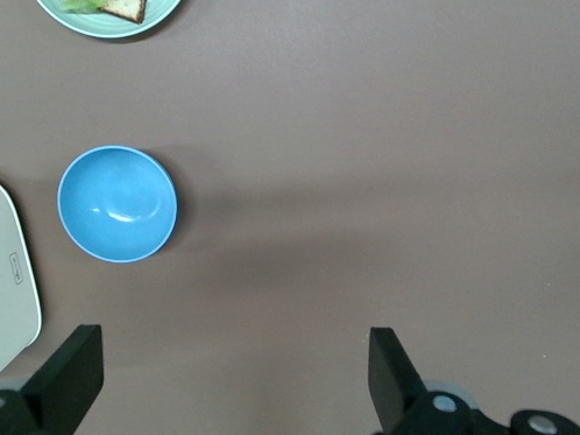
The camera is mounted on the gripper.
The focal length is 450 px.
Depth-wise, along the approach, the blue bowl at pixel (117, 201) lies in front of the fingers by 38 cm.
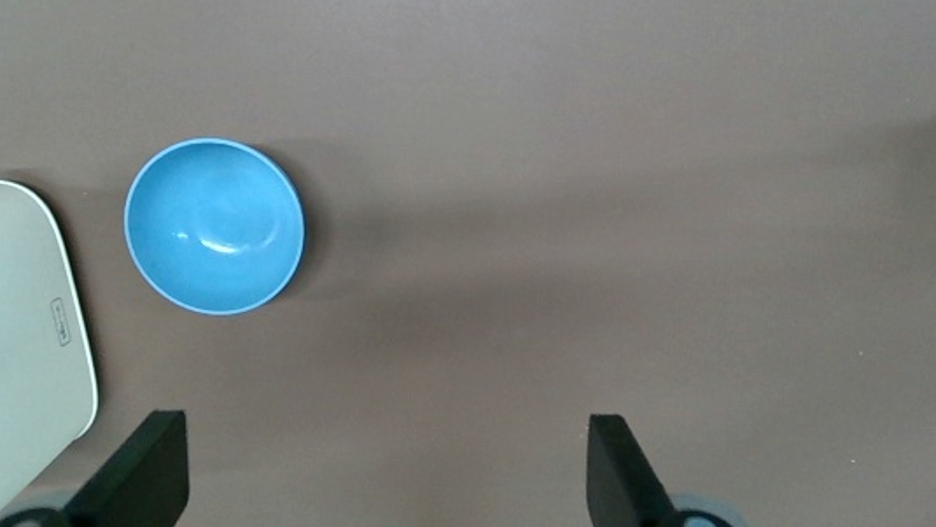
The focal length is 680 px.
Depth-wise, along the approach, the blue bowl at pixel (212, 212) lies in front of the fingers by 38 cm.
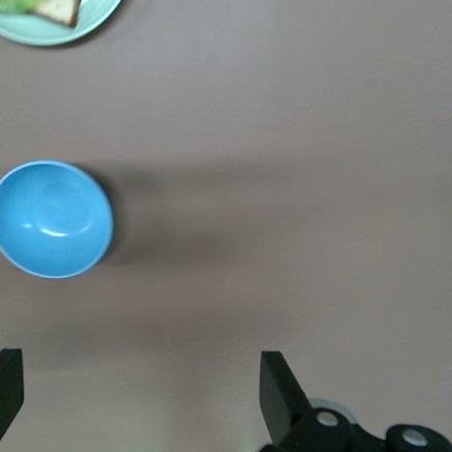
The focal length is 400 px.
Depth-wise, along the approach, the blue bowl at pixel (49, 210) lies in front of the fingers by 32 cm.
